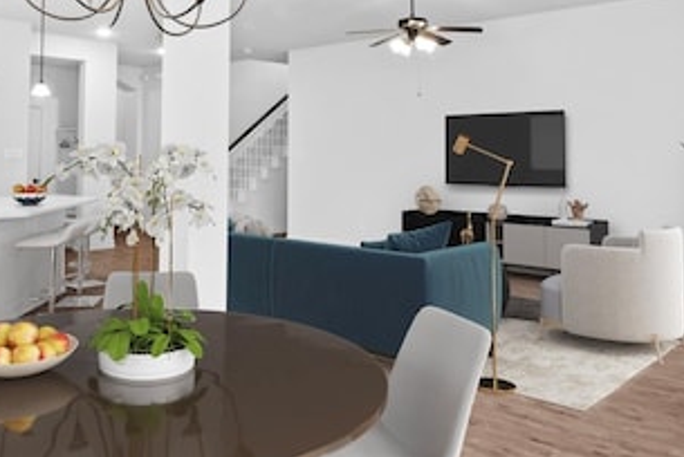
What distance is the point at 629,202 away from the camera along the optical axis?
6961 millimetres

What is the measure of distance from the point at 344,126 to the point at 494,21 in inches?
105

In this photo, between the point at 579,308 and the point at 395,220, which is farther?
the point at 395,220

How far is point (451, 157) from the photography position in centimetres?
833

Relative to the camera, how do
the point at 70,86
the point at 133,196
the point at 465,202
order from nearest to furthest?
the point at 133,196, the point at 465,202, the point at 70,86

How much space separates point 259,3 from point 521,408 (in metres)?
4.81

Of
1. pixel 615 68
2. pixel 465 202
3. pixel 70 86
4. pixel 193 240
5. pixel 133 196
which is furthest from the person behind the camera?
pixel 70 86

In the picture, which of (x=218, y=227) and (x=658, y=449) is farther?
(x=218, y=227)

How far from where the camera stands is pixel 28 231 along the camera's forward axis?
5.71m

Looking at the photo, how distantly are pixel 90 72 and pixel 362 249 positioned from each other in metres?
6.15

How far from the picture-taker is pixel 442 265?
4.12 m

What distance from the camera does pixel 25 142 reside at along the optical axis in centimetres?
788

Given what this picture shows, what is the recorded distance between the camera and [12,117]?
7.70 meters

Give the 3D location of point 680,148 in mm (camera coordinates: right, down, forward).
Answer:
(3320, -808, 6580)

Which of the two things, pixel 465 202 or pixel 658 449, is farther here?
pixel 465 202

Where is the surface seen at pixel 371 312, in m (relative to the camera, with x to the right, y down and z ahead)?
(0.18, 0.50, 4.31)

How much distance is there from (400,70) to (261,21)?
2.08 metres

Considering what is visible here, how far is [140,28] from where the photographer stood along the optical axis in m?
7.79

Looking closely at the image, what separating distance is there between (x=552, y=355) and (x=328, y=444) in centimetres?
358

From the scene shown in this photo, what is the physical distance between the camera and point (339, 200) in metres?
9.57

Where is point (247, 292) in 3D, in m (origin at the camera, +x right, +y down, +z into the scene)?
(-0.70, 0.44, 5.00)

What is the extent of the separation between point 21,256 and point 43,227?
50 centimetres

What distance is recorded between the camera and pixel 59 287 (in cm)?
620
